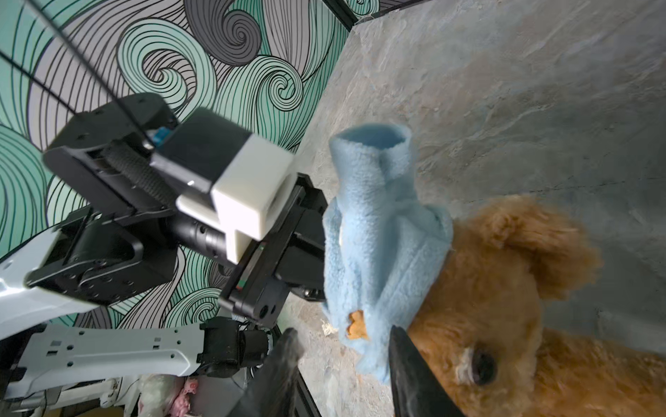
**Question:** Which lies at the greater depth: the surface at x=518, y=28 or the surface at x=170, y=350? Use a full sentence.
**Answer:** Of the surface at x=518, y=28 and the surface at x=170, y=350, the one farther from the camera is the surface at x=170, y=350.

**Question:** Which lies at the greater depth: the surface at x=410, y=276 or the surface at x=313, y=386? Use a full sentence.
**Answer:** Out of the surface at x=410, y=276 and the surface at x=313, y=386, the one further from the camera is the surface at x=313, y=386.

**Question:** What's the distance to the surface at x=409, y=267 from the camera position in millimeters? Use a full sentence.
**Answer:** The distance from the camera to the surface at x=409, y=267 is 108 millimeters.

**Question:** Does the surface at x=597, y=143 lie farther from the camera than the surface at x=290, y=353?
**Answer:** yes

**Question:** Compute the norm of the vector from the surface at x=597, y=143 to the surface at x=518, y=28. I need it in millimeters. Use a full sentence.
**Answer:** The straight-line distance between the surface at x=597, y=143 and the surface at x=518, y=28 is 196 millimeters.

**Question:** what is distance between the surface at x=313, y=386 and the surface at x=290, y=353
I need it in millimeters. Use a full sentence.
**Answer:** The direct distance between the surface at x=313, y=386 and the surface at x=290, y=353 works out to 404 millimeters.

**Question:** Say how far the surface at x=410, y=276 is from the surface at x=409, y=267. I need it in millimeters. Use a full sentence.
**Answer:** A string stretched from the surface at x=410, y=276 to the surface at x=409, y=267 would measure 4 millimeters.

